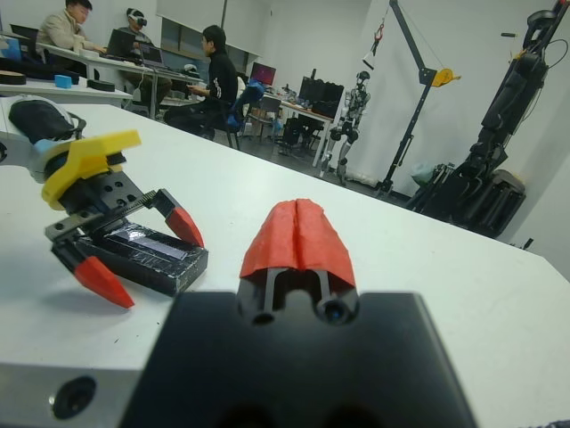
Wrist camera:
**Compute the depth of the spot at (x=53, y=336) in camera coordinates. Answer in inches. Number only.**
7.7

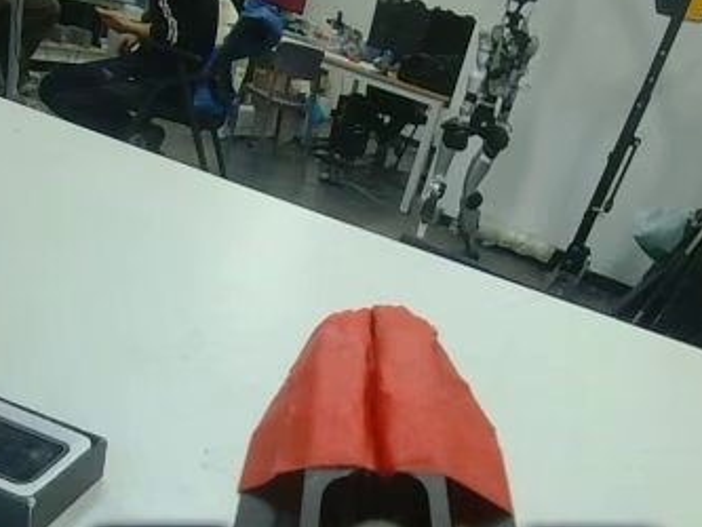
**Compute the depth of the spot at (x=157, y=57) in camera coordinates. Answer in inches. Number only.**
113.9

